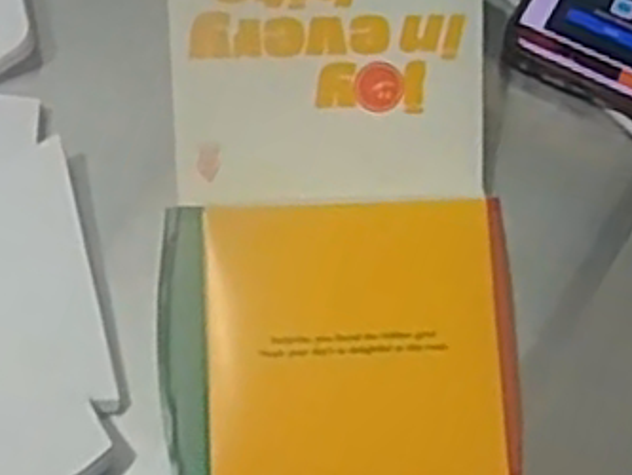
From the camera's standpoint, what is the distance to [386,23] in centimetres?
39.1

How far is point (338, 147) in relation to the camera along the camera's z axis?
0.399 meters

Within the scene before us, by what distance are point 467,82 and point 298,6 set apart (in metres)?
0.064

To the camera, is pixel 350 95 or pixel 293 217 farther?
pixel 350 95

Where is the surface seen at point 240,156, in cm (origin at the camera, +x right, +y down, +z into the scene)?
(-2.6, -2.8, 39.7)

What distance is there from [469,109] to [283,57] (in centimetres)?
6.7

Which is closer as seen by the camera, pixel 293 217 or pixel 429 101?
pixel 293 217

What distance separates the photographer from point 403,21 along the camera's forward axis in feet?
1.284

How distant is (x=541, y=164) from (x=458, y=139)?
321 mm

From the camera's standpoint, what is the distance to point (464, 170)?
404 millimetres

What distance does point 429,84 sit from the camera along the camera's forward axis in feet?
1.300

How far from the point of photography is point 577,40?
0.470 metres

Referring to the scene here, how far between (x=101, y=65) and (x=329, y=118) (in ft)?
0.462

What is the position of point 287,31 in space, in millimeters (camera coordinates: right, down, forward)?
(-10, -70, 389)

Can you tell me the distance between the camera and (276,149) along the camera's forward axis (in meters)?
0.397

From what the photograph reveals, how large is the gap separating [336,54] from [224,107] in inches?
1.67

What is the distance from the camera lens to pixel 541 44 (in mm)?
469

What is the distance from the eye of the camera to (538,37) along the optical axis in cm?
47.0

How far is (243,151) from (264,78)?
26mm

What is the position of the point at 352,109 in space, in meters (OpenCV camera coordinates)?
(0.013, -0.044, 0.396)
